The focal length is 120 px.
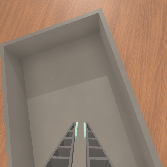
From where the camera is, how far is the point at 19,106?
0.221m

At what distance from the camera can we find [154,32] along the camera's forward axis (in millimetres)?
239

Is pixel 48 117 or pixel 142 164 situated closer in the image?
pixel 142 164

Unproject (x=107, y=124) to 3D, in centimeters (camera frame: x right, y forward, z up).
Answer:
(4.2, 21.0, -7.1)

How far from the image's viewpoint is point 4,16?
0.321 m

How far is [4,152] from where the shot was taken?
0.762ft

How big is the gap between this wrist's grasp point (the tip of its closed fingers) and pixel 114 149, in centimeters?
9.3

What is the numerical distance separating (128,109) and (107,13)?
0.211 m

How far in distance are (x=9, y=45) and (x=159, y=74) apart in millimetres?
281

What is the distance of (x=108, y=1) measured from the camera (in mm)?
276

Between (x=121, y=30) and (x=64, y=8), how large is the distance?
0.150 metres

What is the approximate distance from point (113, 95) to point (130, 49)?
97 mm

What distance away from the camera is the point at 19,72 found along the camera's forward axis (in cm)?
24.9

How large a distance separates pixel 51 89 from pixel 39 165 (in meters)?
0.137

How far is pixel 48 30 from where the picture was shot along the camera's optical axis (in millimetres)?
216

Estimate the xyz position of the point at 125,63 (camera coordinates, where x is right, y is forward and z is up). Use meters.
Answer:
(0.082, 0.233, 0.038)

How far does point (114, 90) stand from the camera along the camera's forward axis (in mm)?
222

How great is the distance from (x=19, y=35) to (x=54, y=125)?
23.5 centimetres

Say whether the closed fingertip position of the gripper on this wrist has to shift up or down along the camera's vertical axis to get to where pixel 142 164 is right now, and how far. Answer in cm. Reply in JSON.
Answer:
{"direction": "down", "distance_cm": 7.6}

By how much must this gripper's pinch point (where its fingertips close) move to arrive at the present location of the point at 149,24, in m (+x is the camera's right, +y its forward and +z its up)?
(0.137, 0.094, 0.168)

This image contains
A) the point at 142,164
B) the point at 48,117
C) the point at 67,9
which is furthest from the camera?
the point at 67,9

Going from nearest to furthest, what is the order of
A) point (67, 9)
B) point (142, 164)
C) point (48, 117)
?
1. point (142, 164)
2. point (48, 117)
3. point (67, 9)

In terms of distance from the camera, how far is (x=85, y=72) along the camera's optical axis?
0.788 ft

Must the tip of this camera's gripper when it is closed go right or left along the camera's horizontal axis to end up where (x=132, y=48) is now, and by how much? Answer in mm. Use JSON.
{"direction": "right", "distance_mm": 100}

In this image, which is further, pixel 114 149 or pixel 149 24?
pixel 149 24

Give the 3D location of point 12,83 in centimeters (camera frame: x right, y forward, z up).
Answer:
(-12.9, 21.9, 0.0)

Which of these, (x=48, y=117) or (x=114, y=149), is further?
(x=48, y=117)
